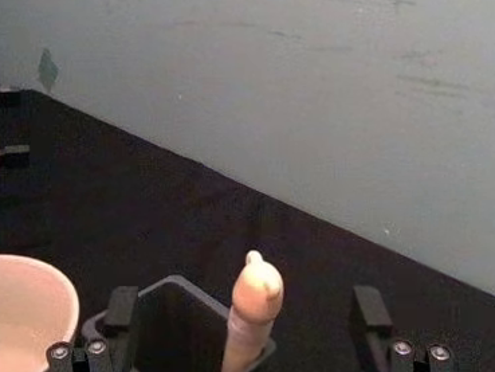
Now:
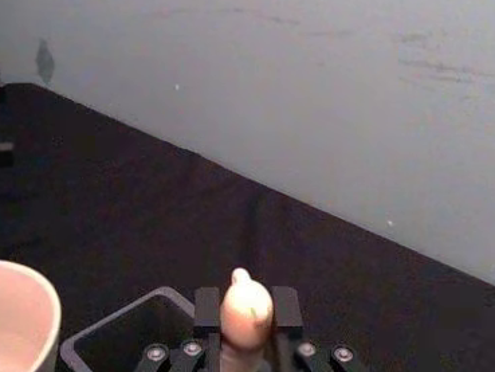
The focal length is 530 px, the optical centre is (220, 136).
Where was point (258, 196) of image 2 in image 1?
[258, 204]
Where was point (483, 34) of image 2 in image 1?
[477, 52]
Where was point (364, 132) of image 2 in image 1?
[362, 143]
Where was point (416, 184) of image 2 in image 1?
[411, 194]
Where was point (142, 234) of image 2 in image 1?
[147, 237]
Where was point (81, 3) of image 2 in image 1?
[87, 13]
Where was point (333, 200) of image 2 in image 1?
[331, 209]
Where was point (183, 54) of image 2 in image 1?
[187, 65]
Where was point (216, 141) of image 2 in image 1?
[217, 150]
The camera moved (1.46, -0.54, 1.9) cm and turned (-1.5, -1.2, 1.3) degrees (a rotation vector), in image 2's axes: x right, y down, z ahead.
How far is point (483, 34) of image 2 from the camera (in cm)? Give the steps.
Match in image 1: (477, 52)
Lens distortion: small
With the camera's turn undone = (477, 52) rotated by (1.5, 1.2, -1.3) degrees = (490, 31)
Shift in x = 490 - 483 = 7 px, too small to triangulate
Depth ≈ 36.5 cm
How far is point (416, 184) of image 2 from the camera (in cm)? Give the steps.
Match in image 1: (411, 194)
Lens distortion: small
With the camera's turn undone = (411, 194) rotated by (1.5, 1.2, -1.3) degrees = (424, 176)
Shift in x = 424 - 416 = 8 px, too small to triangulate
Depth ≈ 43.8 cm
